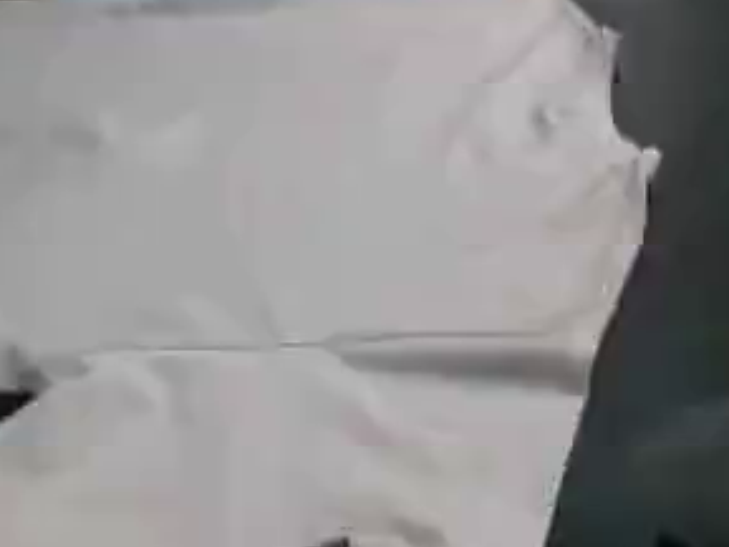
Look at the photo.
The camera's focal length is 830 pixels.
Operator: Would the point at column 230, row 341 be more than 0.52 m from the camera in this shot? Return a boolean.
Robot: False
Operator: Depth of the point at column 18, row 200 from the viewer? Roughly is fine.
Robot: Approximately 0.46 m.
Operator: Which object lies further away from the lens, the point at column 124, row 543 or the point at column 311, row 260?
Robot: The point at column 311, row 260.
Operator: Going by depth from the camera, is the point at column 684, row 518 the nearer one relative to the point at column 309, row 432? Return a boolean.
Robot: True
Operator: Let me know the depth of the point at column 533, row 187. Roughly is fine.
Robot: Approximately 0.40 m.
